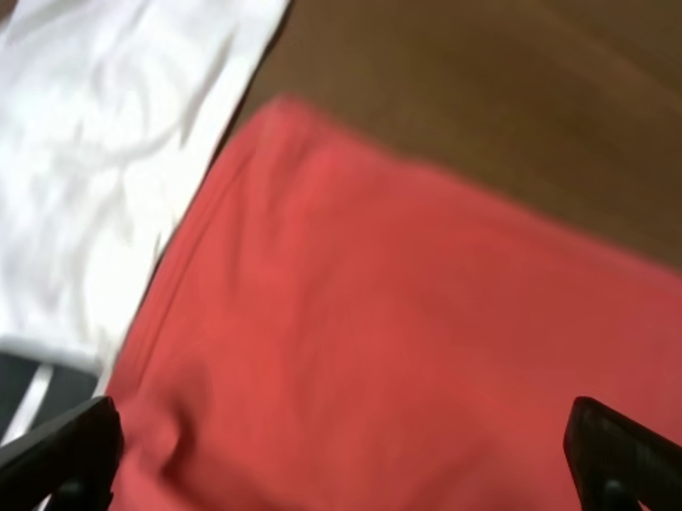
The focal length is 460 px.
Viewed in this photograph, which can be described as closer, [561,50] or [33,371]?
[33,371]

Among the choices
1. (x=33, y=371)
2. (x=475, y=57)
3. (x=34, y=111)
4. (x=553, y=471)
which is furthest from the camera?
(x=475, y=57)

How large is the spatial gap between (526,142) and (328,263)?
169 mm

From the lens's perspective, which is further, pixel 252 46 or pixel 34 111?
pixel 252 46

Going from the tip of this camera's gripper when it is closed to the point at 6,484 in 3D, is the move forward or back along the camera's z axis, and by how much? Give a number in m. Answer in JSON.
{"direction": "back", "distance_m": 0.030}

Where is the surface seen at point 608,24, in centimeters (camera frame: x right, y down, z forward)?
(21.3, -18.4, 36.1)

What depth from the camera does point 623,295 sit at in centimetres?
31.6

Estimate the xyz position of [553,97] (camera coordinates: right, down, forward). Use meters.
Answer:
(0.156, -0.117, 0.336)

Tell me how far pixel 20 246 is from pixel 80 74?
0.10 m

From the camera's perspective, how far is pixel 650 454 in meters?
0.07

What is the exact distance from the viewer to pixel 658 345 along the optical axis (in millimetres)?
315

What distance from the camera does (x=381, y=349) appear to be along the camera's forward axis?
0.890ft

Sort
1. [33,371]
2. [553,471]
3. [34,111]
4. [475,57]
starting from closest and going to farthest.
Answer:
[33,371]
[34,111]
[553,471]
[475,57]

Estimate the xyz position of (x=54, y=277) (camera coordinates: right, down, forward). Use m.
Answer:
(-0.142, 0.011, 0.228)

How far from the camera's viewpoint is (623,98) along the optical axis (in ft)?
1.16

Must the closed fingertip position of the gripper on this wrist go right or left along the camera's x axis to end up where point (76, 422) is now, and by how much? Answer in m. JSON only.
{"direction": "left", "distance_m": 0.047}

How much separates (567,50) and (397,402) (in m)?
0.29

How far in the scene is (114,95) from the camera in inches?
10.01

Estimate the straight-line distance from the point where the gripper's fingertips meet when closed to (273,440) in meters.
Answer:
0.17

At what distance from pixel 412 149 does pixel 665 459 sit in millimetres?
254

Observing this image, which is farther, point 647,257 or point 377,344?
point 647,257

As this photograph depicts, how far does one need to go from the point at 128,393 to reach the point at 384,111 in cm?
22.5

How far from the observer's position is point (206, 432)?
242mm

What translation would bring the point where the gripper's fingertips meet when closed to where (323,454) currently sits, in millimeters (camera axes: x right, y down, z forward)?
(-10, 76, 158)

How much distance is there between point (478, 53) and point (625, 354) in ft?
0.77

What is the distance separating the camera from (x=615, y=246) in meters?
0.32

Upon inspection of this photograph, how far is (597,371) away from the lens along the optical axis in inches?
11.85
